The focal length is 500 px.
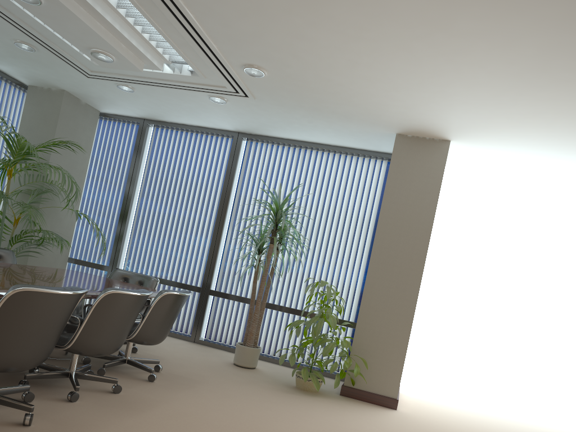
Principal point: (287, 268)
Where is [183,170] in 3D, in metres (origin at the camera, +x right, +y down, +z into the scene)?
(-1.55, -1.46, 7.35)

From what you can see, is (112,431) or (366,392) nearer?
(112,431)

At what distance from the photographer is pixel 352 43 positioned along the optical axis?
12.4 feet

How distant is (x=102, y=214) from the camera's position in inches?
297

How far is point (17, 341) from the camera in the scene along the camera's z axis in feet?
9.22

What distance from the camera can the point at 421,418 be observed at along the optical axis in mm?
5305

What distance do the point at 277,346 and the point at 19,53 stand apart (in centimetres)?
471

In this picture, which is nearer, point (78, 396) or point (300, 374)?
point (78, 396)

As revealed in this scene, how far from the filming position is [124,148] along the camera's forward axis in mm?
7608

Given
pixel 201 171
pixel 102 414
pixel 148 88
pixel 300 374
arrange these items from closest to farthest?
pixel 102 414
pixel 300 374
pixel 148 88
pixel 201 171

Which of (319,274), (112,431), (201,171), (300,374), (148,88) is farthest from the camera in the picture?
(201,171)

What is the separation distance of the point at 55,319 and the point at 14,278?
1.13m

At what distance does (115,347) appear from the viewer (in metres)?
3.81

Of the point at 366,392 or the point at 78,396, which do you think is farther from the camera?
the point at 366,392

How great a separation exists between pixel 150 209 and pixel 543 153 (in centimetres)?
526

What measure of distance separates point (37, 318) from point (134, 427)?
998 millimetres

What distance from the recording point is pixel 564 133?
463 centimetres

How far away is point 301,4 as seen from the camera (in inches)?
134

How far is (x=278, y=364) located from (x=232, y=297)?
113 cm

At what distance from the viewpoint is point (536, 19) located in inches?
119

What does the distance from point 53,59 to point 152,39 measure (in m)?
1.79

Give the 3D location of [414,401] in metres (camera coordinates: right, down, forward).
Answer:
(1.56, 1.64, 6.12)

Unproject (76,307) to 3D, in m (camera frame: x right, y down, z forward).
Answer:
(-1.99, 0.37, 4.68)
